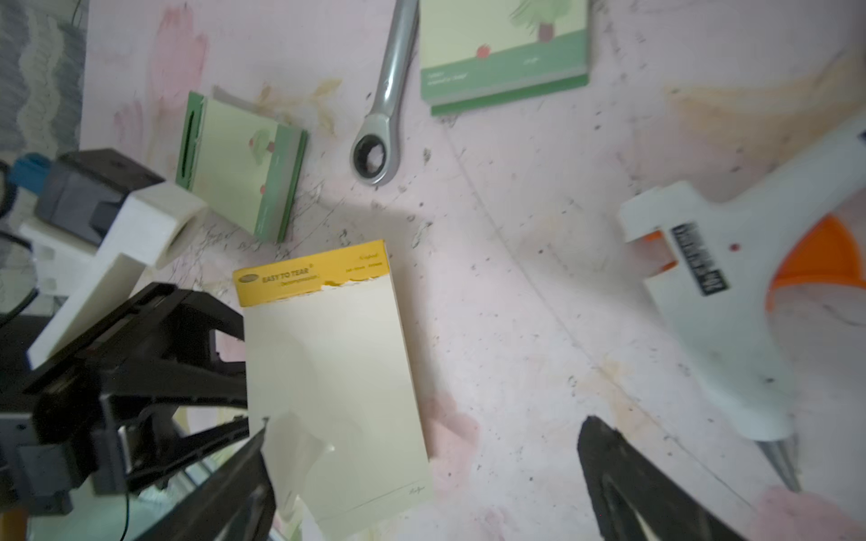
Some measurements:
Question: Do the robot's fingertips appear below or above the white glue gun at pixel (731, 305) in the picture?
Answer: below

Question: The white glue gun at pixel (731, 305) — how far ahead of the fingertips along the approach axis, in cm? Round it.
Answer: 4

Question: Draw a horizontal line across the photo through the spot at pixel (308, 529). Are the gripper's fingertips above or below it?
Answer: above

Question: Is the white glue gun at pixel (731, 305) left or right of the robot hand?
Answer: right

